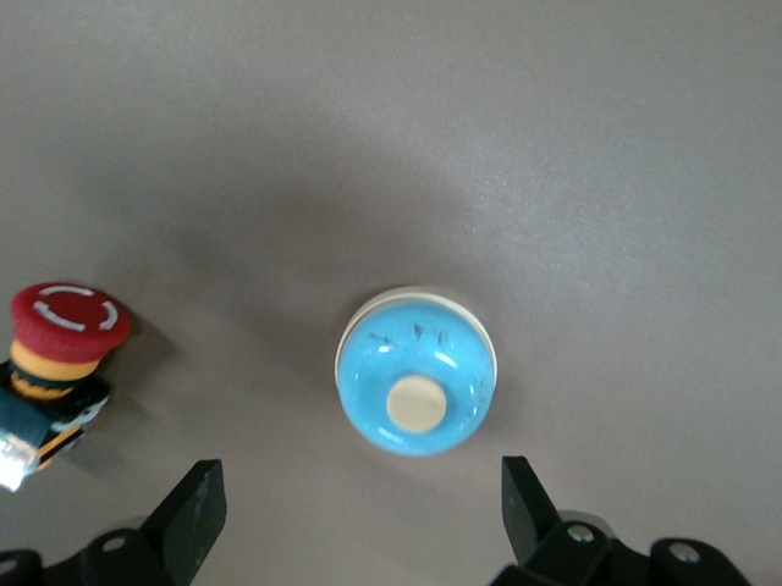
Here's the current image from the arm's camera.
Input: Please give the horizontal and the vertical move that line up the jaws with the red push button at [69, 322]. Give it in cm. Roughly is fine.
Output: Left: 11 cm, up: 5 cm.
Input: Given the gripper's current pointing direction, how far ahead of the fingertips is the red push button at [69, 322] in cm? Roughly is fine.
Output: 1 cm.
